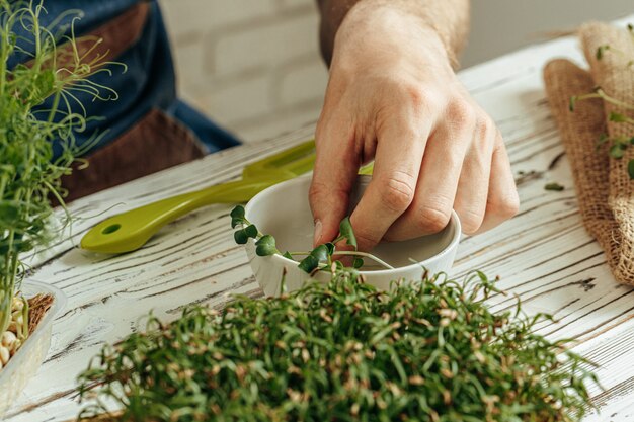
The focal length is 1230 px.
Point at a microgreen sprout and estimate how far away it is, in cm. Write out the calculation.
Location: (309, 256)
Edge pixels: (234, 232), (392, 266)
Apparent size = √((392 − 234)² + (266 − 232)²) = 162 px
Physical size ≈ 8.1 cm
Depth = focal length × physical size ÷ apparent size = 1230 × 8.1 ÷ 162 = 61.5 cm
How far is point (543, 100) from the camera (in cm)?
94.8
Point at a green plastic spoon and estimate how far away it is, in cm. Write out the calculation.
Location: (183, 203)
Edge pixels: (82, 246), (313, 153)
Apparent size = √((313 − 82)² + (246 − 153)²) = 249 px
Physical size ≈ 15.6 cm
Depth = focal length × physical size ÷ apparent size = 1230 × 15.6 ÷ 249 = 77.1 cm
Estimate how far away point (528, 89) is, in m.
0.97
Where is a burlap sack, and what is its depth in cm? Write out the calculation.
Location: (584, 151)
Edge pixels: (562, 60), (615, 274)
Apparent size = √((615 − 562)² + (274 − 60)²) = 220 px
Physical size ≈ 15.0 cm
Depth = focal length × physical size ÷ apparent size = 1230 × 15.0 ÷ 220 = 83.9 cm
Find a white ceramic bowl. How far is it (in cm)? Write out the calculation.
Location: (299, 237)
Edge pixels: (246, 217), (453, 259)
Apparent size = √((453 − 246)² + (259 − 217)²) = 211 px
Physical size ≈ 11.8 cm
Depth = focal length × physical size ÷ apparent size = 1230 × 11.8 ÷ 211 = 68.8 cm
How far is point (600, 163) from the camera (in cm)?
81.1
